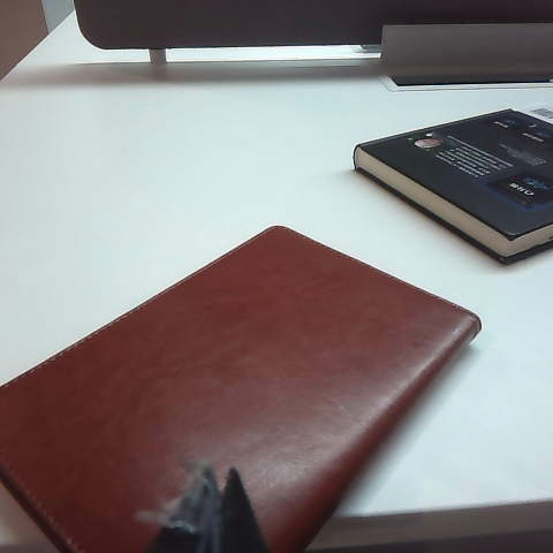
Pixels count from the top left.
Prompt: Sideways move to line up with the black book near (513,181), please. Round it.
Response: Maybe 0.20 m right.

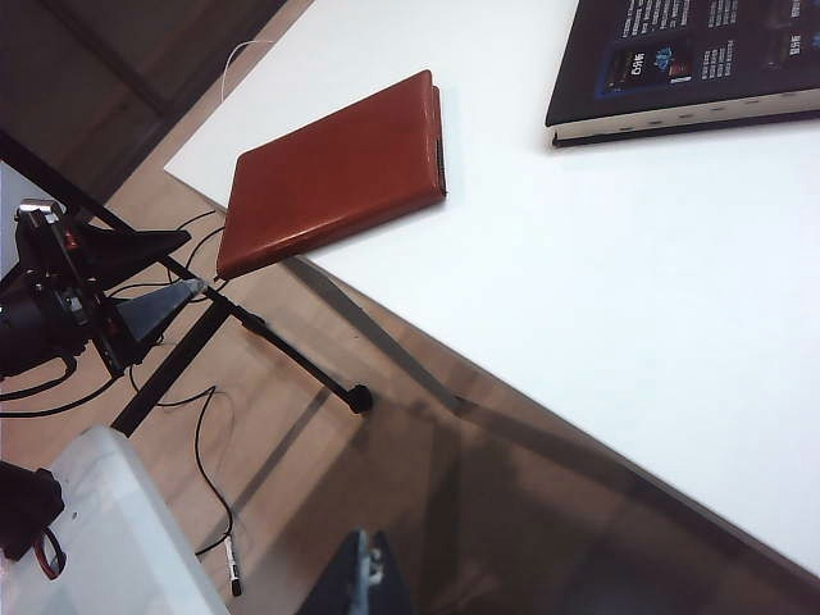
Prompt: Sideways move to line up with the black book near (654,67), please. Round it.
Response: Maybe 0.16 m right.

